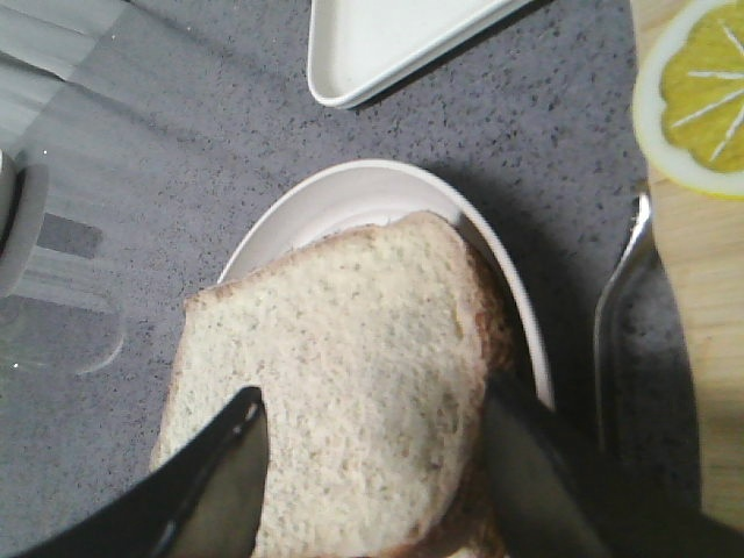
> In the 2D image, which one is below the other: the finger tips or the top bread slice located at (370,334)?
The finger tips appear below the top bread slice located at (370,334) in the 2D image.
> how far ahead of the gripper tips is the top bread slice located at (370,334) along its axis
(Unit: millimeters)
Roughly 49 mm ahead of the tips.
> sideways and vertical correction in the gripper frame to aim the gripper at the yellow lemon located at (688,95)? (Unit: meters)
The sideways and vertical offset from the gripper's axis to the yellow lemon located at (688,95) is 0.075 m right and 0.060 m up.
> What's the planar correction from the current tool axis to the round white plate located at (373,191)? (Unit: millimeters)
The gripper should go 2 mm left and 21 mm up.
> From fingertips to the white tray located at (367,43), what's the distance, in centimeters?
21.7 cm.
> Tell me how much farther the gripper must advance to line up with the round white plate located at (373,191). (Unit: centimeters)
About 11.6 cm, forward only.
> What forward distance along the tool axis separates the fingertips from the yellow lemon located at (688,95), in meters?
About 0.050 m, forward only.
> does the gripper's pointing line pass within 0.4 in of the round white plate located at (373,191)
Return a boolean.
false
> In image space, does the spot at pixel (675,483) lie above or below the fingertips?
The spot at pixel (675,483) appears below the fingertips in the photo.
